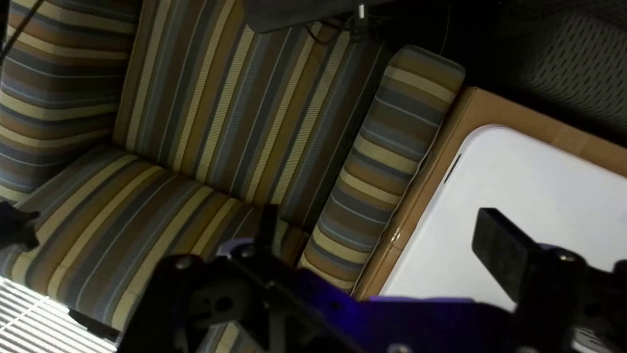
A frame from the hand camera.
the white tabletop at (563, 195) camera distance: 580 mm
depth at the striped armchair at (210, 118): 916 mm
point (133, 239) observed depth: 761 mm
point (459, 195) z-depth: 608 mm
depth to point (603, 66): 578 mm
